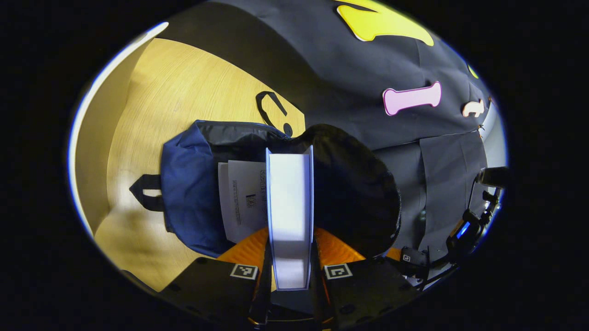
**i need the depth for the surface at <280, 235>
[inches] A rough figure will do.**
around 4 inches

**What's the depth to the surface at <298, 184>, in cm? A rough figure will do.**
around 11 centimetres

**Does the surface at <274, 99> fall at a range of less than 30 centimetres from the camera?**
nope

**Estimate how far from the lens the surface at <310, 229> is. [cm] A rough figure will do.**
around 11 centimetres

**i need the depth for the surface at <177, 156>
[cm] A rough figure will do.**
around 18 centimetres

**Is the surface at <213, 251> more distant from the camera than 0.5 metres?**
nope

